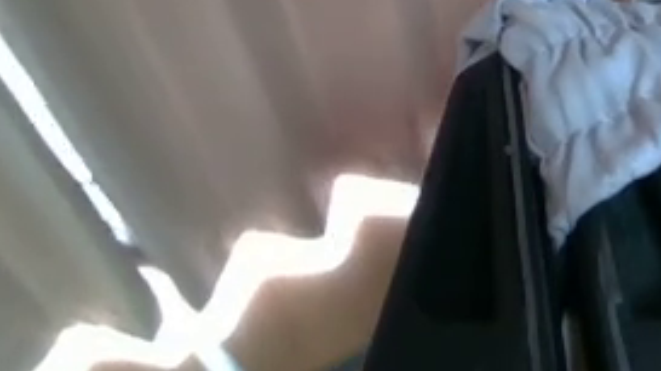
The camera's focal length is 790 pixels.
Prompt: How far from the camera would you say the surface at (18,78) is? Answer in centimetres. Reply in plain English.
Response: The depth at the surface at (18,78) is 79.6 centimeters.

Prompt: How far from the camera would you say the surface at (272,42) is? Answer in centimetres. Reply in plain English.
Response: The depth at the surface at (272,42) is 90.5 centimeters.

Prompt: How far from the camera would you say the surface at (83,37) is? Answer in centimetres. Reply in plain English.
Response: The depth at the surface at (83,37) is 80.9 centimeters.

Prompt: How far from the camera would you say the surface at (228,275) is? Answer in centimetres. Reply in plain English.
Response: The depth at the surface at (228,275) is 115.1 centimeters.

